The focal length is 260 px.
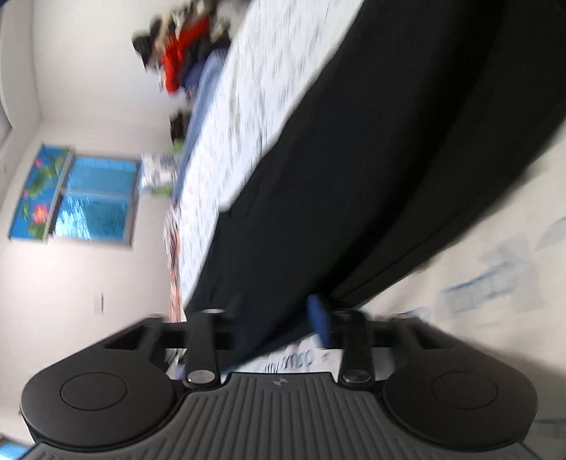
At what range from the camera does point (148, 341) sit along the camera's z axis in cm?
7.0

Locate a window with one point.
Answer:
[88,198]

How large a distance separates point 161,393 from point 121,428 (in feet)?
0.045

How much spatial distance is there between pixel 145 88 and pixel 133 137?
66.8 centimetres

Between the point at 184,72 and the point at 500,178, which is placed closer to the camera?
the point at 500,178

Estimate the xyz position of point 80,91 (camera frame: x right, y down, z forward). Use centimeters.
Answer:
(-240.8, -177.1, 208.7)

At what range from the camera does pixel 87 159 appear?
2494 millimetres

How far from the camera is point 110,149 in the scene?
8.481 feet

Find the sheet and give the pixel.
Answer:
(248, 106)

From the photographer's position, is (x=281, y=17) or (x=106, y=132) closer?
(x=281, y=17)

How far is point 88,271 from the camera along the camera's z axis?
2.114 metres

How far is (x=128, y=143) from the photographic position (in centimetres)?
269.1

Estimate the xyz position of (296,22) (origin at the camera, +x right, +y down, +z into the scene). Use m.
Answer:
(0.015, -0.248, 0.227)

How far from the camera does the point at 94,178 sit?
247.3 centimetres

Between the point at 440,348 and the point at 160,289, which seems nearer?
the point at 440,348

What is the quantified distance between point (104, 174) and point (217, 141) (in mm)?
2847

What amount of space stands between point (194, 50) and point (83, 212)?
203.4cm

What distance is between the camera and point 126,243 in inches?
94.01

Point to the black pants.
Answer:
[371, 159]

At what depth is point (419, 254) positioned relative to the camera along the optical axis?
0.312ft
